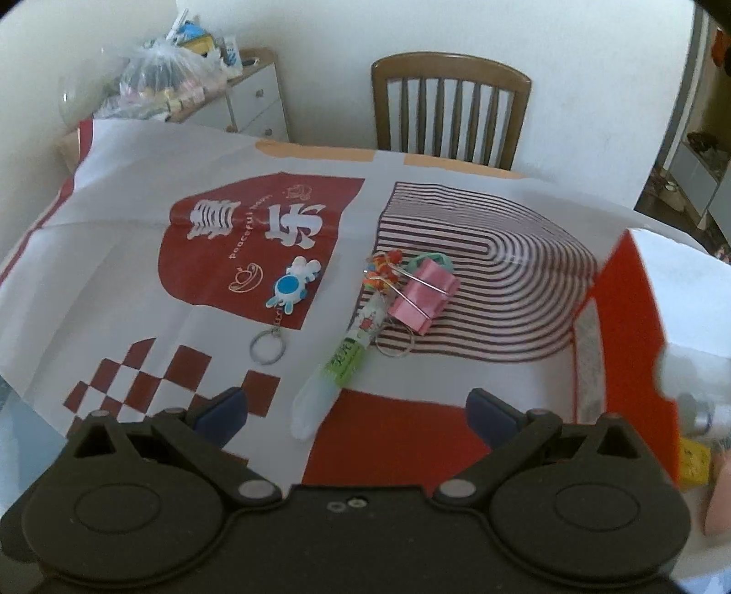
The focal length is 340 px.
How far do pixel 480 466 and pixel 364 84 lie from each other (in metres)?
1.087

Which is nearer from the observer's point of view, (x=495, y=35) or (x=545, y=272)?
(x=545, y=272)

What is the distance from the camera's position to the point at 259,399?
0.234 metres

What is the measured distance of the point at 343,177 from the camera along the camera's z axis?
1.265 feet

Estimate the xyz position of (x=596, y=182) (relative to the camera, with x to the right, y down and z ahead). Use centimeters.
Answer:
(82.0, -44.5, 90.3)

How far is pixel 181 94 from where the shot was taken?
569 millimetres

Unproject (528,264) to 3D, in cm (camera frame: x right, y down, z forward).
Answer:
(15.6, -4.4, 28.3)

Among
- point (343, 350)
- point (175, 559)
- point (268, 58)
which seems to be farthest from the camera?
point (268, 58)

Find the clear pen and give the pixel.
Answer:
(336,368)

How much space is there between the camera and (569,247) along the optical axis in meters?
0.285

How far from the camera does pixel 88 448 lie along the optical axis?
60 millimetres

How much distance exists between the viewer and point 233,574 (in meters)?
0.036

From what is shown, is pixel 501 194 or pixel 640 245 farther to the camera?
pixel 501 194

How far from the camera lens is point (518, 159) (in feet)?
3.091

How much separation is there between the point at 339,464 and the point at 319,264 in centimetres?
16.8

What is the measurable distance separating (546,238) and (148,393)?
387 mm

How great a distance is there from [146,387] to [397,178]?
341 millimetres

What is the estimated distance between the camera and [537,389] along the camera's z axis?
0.221m
